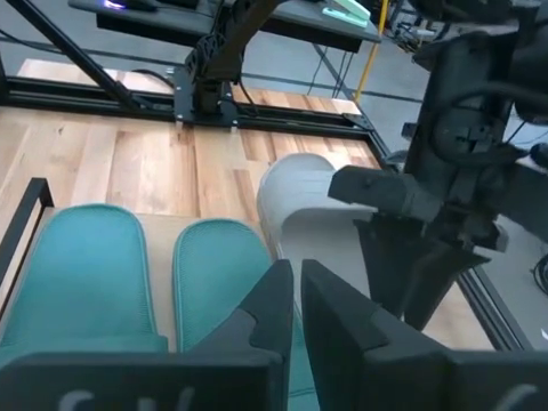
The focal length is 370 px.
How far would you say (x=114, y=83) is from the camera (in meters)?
0.653

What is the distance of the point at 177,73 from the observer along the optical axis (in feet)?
2.606

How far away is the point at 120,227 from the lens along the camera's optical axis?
28.6 centimetres

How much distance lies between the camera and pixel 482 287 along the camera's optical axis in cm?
36.3

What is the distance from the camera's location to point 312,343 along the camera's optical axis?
88 mm

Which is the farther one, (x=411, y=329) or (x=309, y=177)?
(x=309, y=177)

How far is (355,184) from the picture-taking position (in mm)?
213

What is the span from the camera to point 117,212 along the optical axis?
29.5 centimetres

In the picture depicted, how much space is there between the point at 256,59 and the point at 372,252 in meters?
3.080

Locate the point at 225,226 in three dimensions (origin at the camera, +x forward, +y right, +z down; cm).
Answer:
(28.8, -3.8, 1.6)

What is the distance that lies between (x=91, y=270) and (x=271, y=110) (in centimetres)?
63.5

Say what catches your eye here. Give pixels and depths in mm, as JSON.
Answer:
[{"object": "light grey slide", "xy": [303, 206], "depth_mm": 312}]

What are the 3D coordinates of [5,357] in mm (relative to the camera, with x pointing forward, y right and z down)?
(174, -130, 74)

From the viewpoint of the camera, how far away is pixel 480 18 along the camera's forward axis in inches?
9.04

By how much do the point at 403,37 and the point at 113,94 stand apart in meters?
4.721

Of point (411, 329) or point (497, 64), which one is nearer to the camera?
point (411, 329)

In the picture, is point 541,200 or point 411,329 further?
point 541,200

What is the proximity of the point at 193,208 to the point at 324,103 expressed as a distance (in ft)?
1.701
